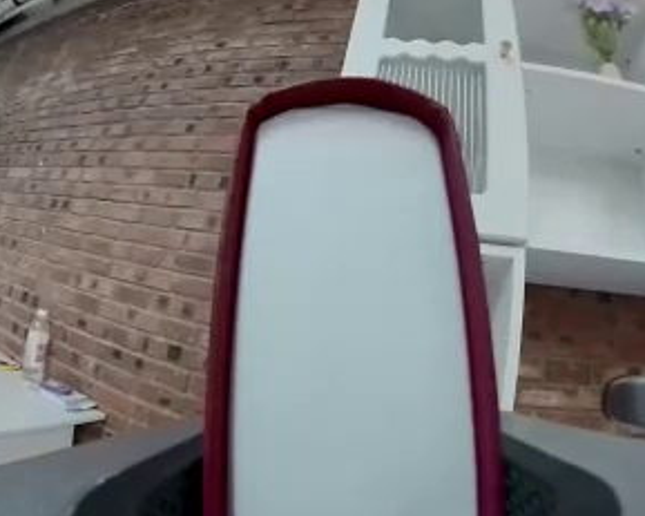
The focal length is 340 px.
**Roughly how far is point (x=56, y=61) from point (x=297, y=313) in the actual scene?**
About 217.0cm

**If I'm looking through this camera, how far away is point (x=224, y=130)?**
About 95.6cm

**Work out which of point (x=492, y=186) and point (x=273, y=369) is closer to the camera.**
Point (x=273, y=369)

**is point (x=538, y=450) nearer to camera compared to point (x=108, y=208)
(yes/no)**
Yes

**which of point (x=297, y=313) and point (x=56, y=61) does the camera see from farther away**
Point (x=56, y=61)

